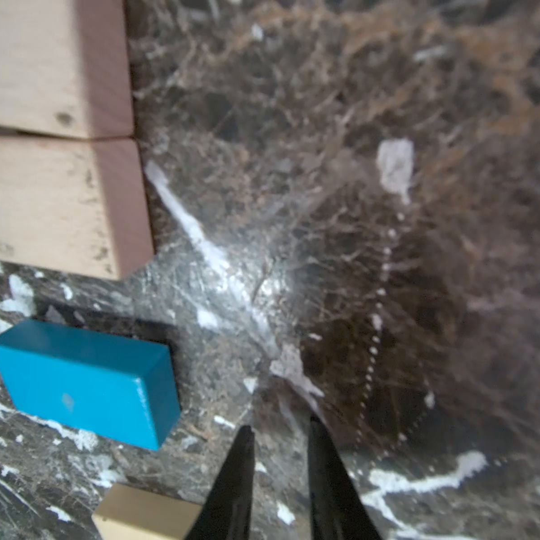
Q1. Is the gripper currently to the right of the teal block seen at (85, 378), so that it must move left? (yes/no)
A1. Yes.

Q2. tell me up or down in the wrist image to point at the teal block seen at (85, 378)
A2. Up.

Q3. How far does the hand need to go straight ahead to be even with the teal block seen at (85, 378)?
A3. 0.6 cm.

